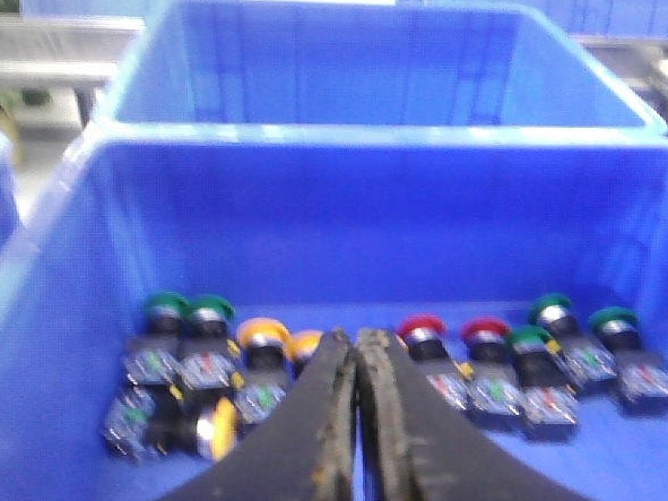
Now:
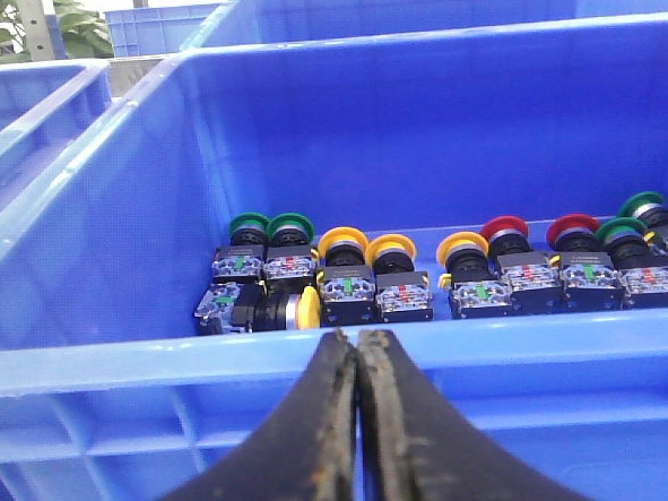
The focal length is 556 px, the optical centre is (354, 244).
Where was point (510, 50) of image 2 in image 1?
[441, 161]
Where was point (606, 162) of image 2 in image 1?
[522, 260]
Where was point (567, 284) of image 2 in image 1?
[475, 403]
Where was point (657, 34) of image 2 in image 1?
[580, 157]
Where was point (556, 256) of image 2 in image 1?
[467, 365]
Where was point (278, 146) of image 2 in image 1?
[199, 229]
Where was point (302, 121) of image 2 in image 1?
[226, 208]
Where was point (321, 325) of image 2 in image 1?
[234, 434]
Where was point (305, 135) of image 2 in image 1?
[229, 221]
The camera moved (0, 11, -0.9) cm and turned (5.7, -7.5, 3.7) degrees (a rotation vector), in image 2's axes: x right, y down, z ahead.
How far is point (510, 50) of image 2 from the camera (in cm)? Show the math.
Same point in image 1: (441, 161)
Lens distortion: small
Without the rotation = (441, 161) rotated by (-5.7, 7.5, -3.7) degrees = (512, 207)
Shift in y = 207 - 50 = 157 px
Pixels from centre = 207 - 244 = -37 px
Depth = (focal length * move down - pixels from centre * move ahead) / shift = (556 * 11 - (-37) * (-0.9)) / 157 = (6116 - 33.3) / 157 = 6082.7 / 157 = 38.7 cm
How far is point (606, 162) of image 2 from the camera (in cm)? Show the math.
Same point in image 1: (522, 260)
Lens distortion: small
Without the rotation = (522, 260) rotated by (-5.7, 7.5, -3.7) degrees = (609, 304)
Shift in y = 304 - 162 = 142 px
Pixels from centre = 304 - 244 = 60 px
Depth = (focal length * move down - pixels from centre * move ahead) / shift = (556 * 11 - 60 * (-0.9)) / 142 = (6116 - (-54)) / 142 = 6170 / 142 = 43.5 cm
